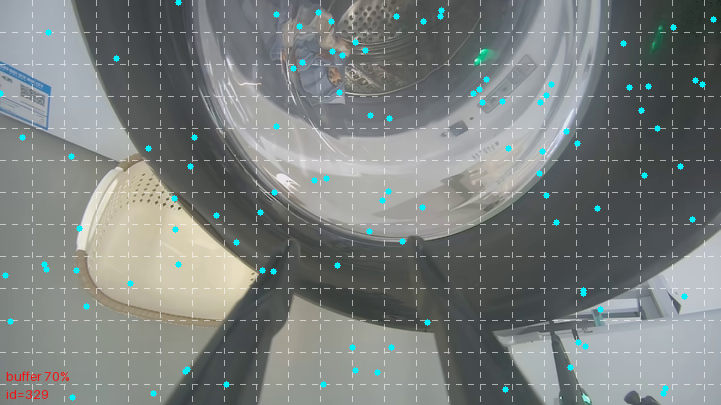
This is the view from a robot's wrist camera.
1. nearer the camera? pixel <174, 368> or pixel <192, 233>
pixel <174, 368>
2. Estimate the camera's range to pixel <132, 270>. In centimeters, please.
40.3
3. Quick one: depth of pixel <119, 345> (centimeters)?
35.3
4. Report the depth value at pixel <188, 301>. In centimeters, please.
44.2
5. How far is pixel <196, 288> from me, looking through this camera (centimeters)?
46.2
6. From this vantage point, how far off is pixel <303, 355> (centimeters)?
53.8
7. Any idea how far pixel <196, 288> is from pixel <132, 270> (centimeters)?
10.0
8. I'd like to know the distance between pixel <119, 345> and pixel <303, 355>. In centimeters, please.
30.6
